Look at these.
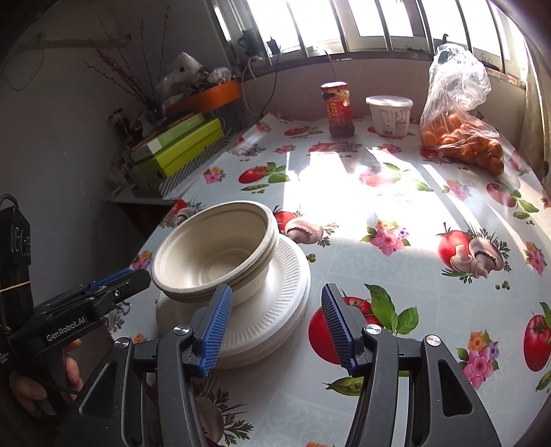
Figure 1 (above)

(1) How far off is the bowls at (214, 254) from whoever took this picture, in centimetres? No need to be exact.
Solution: I'd estimate 24 centimeters.
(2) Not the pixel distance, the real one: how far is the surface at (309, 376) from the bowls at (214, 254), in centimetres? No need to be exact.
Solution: Around 17 centimeters.
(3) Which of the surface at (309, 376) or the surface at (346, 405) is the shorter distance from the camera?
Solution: It's the surface at (346, 405).
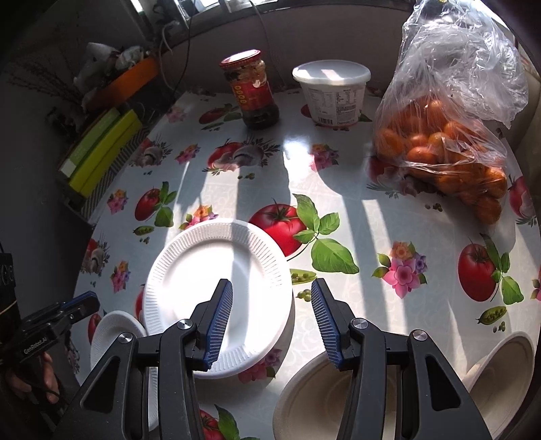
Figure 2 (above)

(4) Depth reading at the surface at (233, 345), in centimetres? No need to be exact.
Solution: Approximately 17 centimeters.
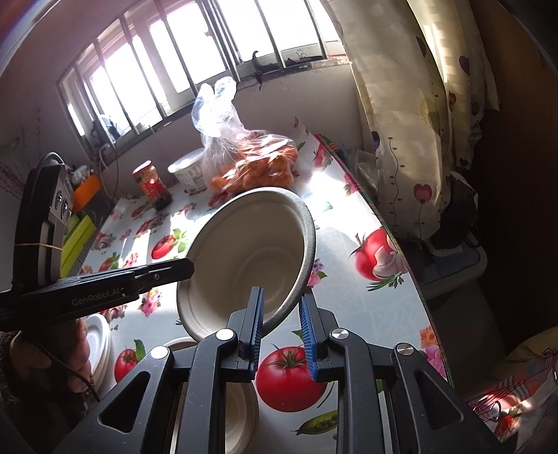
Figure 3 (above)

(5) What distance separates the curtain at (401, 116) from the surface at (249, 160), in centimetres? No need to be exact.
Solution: Somewhere around 31 centimeters.
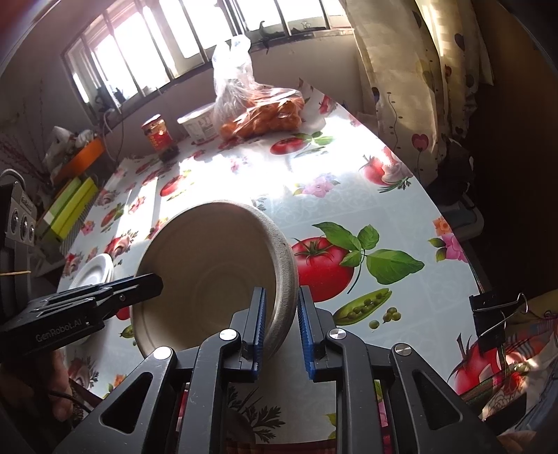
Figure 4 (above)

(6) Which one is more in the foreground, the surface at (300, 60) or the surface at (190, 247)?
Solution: The surface at (190, 247) is nearer the lens.
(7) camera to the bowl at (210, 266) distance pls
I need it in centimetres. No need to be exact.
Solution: I'd estimate 18 centimeters.
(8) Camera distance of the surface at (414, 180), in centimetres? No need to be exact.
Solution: Estimated at 20 centimeters.
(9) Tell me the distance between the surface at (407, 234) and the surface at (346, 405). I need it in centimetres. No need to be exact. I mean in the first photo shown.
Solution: I'd say 20 centimeters.
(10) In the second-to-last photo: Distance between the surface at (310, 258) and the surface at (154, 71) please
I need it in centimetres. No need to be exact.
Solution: About 86 centimeters, straight-line.
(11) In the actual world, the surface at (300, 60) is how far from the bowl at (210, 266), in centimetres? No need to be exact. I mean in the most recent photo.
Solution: About 68 centimeters apart.
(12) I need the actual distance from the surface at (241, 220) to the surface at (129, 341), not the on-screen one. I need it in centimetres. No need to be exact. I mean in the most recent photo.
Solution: Just about 21 centimeters.
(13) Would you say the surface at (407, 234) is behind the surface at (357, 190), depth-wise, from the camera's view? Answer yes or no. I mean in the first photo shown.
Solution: No
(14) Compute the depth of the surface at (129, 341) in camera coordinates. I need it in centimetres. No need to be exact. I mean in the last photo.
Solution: Depth: 19 centimeters.
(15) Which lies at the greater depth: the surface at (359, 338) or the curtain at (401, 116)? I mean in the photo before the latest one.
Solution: The curtain at (401, 116), it's more distant.
